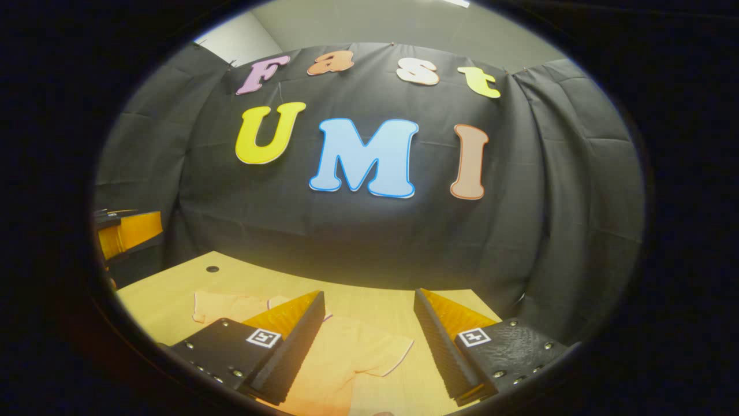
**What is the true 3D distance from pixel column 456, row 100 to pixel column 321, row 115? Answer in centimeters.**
55.7 cm

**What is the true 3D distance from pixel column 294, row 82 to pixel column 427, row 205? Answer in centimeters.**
86.2 cm

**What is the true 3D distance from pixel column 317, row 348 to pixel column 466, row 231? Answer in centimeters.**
61.7 cm

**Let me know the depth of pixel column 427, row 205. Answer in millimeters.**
596 mm

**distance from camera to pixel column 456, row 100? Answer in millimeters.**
571 mm

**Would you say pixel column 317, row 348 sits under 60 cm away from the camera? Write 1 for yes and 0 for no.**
1

